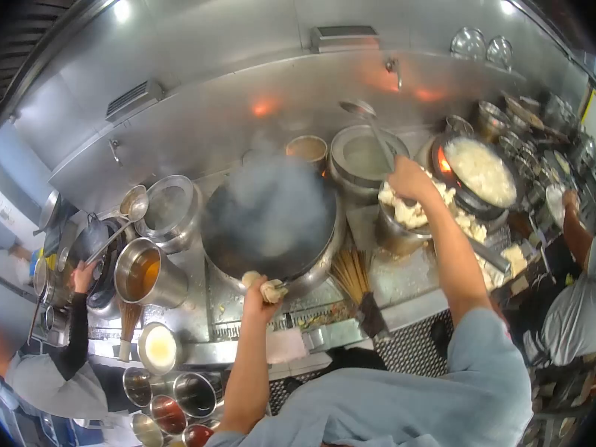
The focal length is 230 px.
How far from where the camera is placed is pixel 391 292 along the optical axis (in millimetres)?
686

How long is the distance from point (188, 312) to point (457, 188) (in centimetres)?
112.0

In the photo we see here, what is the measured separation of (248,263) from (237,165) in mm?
364

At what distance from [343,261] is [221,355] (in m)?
0.517

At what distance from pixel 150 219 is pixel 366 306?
2.970 feet

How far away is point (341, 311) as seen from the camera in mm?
709

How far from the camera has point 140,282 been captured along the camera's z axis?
677 millimetres

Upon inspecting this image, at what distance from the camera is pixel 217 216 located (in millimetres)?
677

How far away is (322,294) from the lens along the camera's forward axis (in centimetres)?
75.8

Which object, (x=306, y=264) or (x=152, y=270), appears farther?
(x=152, y=270)

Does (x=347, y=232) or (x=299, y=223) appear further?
(x=347, y=232)

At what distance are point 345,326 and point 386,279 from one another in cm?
20.8

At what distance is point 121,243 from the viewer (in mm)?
796

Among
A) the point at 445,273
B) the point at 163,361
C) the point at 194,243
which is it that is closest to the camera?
the point at 445,273

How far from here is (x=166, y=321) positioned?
0.703m

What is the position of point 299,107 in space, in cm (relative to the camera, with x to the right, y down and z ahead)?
(0.9, -53.2, 95.0)

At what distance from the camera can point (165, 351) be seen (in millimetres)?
594

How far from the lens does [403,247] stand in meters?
0.677

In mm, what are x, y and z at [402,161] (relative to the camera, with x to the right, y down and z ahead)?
(192, -115, 378)

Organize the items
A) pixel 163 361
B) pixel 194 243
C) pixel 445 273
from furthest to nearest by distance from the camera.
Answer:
pixel 194 243, pixel 163 361, pixel 445 273

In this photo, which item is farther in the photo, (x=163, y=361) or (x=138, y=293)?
(x=138, y=293)

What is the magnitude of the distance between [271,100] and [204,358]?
1.073 m

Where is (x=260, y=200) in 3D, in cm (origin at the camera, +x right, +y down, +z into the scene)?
(-11.2, -6.9, 67.9)
